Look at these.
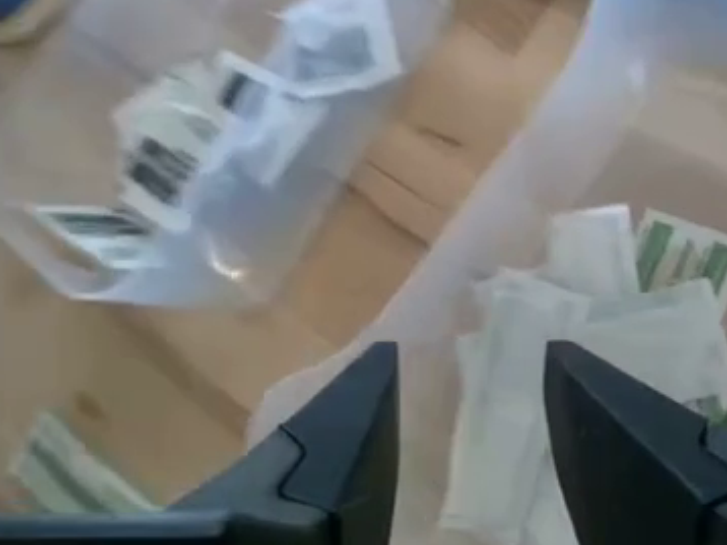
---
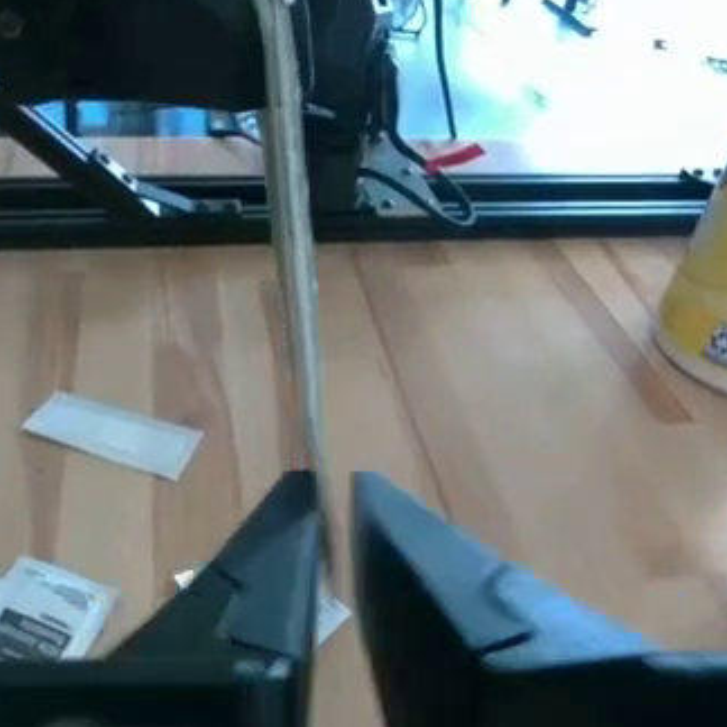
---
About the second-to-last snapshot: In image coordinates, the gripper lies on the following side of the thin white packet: left.
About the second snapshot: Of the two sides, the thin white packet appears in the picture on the left.
